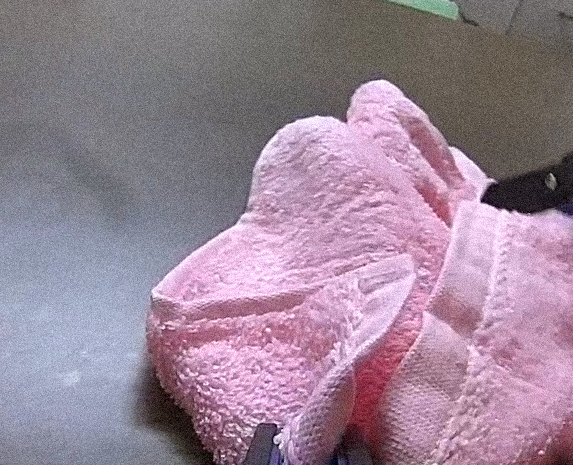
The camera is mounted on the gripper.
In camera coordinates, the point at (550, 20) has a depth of one hundred seventy-nine centimetres.
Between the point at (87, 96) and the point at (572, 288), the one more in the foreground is the point at (572, 288).
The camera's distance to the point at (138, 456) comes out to sixteen centimetres.
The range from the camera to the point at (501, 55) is sixty-five centimetres.
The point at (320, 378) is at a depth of fifteen centimetres.
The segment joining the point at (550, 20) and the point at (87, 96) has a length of one hundred eighty centimetres.
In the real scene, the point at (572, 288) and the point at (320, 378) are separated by nine centimetres, point to point.
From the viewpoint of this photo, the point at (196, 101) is thirty-four centimetres away.
